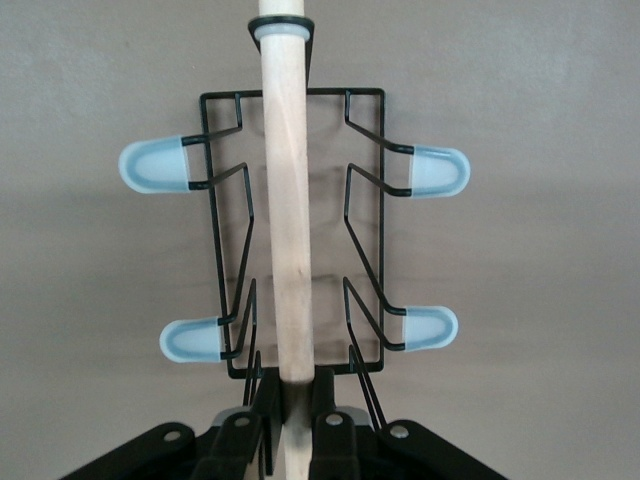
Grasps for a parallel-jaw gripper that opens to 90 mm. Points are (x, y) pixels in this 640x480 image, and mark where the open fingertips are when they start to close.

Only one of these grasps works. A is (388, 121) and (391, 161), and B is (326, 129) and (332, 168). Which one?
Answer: A

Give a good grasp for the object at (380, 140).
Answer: [[375, 158], [394, 128]]

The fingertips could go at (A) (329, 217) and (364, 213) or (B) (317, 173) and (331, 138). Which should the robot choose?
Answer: A

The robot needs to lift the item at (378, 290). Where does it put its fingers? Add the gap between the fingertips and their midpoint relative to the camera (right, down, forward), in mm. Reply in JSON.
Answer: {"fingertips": [[353, 277], [393, 174]], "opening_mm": 86, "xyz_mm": [38, -13, 299]}

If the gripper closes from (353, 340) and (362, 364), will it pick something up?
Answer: No

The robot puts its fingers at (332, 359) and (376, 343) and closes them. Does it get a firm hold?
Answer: Yes

